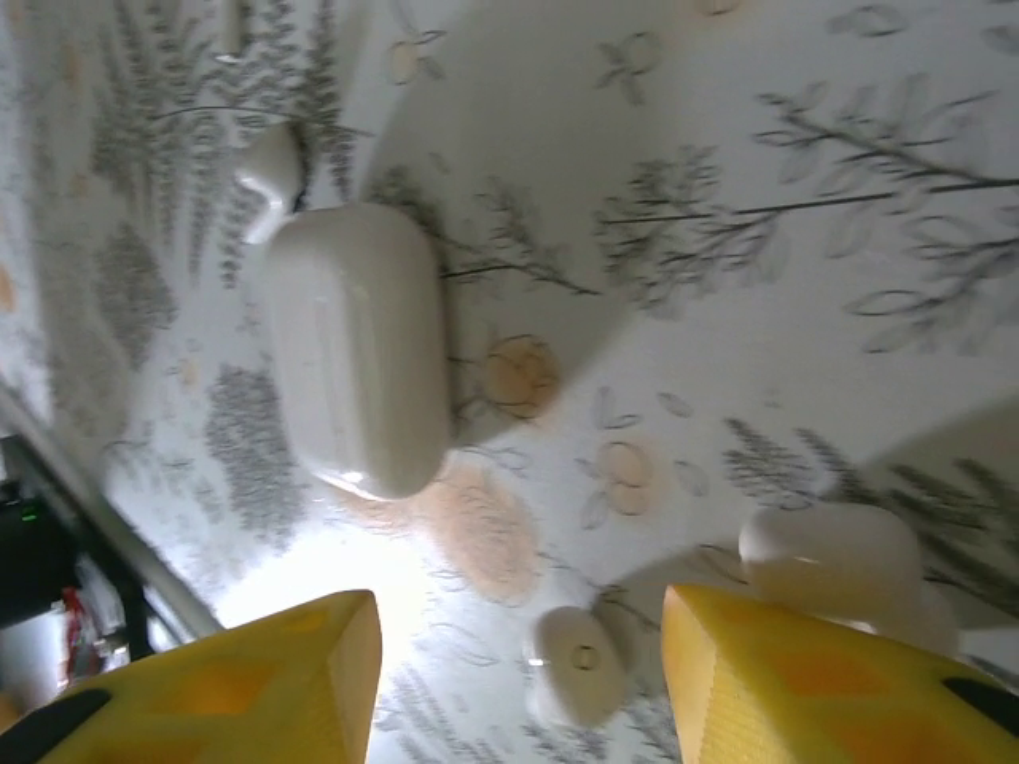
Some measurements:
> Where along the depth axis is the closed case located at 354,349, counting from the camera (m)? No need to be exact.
It's 0.11 m away.
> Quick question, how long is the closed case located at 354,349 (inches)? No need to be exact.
around 2 in
